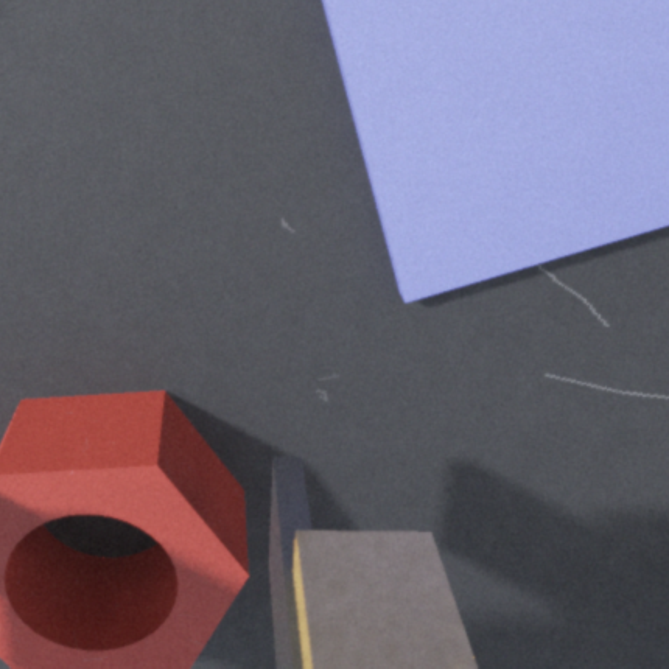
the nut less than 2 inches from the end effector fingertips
yes

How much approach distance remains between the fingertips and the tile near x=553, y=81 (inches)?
approximately 0.9 inches

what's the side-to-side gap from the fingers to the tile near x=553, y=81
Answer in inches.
2.4 inches right

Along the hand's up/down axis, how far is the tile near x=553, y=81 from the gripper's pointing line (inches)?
2.0 inches up

